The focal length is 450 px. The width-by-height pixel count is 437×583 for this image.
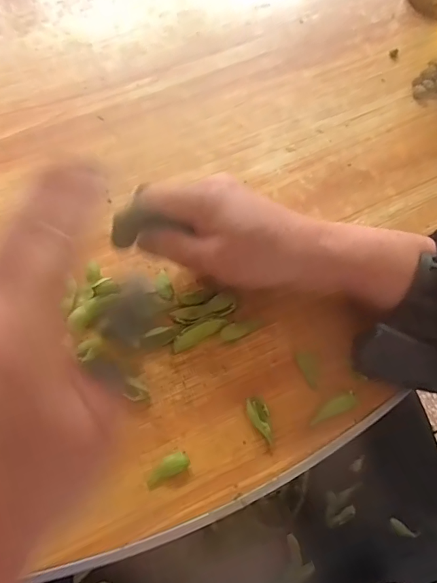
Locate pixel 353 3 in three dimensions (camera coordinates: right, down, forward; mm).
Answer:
(137, -293, 454)

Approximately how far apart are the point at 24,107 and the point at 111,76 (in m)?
0.08

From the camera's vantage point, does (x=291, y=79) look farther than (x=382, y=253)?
Yes

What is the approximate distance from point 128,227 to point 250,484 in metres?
0.18

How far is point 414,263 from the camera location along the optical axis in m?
0.27

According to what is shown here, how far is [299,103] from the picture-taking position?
40.4 cm

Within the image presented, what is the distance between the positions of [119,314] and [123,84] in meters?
0.22

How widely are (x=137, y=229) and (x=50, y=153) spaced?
134 mm

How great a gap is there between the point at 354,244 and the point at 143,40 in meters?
0.30

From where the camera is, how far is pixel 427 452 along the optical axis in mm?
516

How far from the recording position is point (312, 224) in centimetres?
28.6

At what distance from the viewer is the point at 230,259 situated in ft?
0.91

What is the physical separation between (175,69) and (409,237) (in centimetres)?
26.8

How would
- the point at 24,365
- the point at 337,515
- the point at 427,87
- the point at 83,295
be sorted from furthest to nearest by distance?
the point at 337,515 > the point at 427,87 > the point at 83,295 > the point at 24,365

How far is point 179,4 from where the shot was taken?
0.45 m

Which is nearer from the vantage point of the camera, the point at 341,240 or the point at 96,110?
the point at 341,240

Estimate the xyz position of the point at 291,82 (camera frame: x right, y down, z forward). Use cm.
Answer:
(6.8, -19.3, 41.4)

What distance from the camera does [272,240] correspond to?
272mm

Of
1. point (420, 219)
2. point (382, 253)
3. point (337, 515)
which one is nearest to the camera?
point (382, 253)

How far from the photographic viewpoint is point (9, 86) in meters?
0.40

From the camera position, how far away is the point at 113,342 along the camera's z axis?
1.004ft

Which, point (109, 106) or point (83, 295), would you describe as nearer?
point (83, 295)

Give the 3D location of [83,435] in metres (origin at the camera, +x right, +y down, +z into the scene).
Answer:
(-0.047, 0.051, 0.157)
